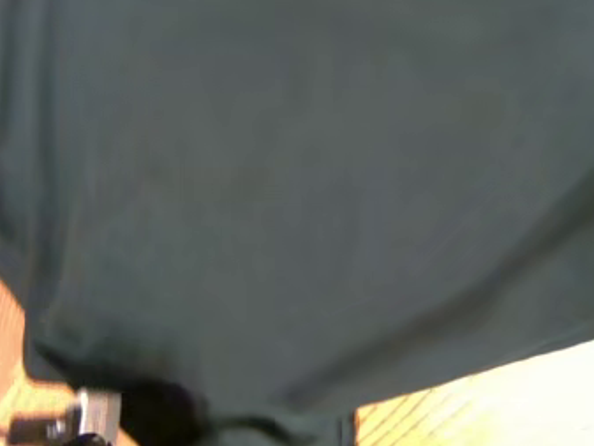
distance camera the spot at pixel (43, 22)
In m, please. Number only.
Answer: 0.413
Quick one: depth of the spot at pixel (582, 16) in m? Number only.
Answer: 0.221
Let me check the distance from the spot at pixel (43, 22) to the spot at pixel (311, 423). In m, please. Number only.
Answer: 0.318
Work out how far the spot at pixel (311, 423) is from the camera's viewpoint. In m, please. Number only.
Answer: 0.368
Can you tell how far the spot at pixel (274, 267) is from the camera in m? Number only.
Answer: 0.351
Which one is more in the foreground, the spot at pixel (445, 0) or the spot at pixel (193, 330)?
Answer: spot at pixel (445, 0)
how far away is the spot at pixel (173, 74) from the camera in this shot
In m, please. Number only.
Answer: 0.357
